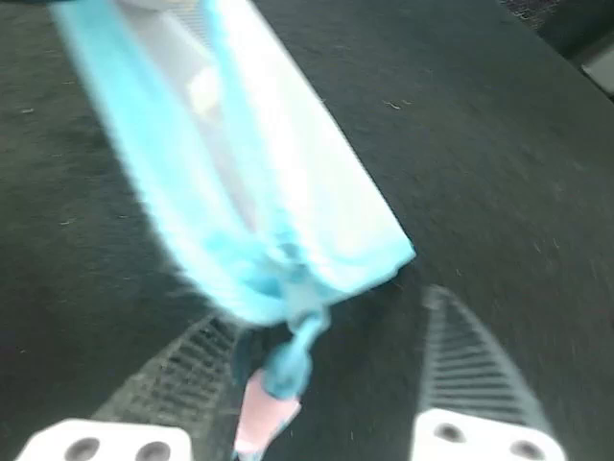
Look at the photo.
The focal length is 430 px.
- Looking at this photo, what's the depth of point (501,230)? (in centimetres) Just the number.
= 30.1
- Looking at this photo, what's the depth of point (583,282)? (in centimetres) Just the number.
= 30.0
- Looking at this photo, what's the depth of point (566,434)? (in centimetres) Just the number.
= 25.4
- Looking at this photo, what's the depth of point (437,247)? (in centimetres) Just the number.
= 28.2
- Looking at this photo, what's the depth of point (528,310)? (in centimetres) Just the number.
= 28.0
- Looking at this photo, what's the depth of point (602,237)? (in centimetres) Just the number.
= 32.1
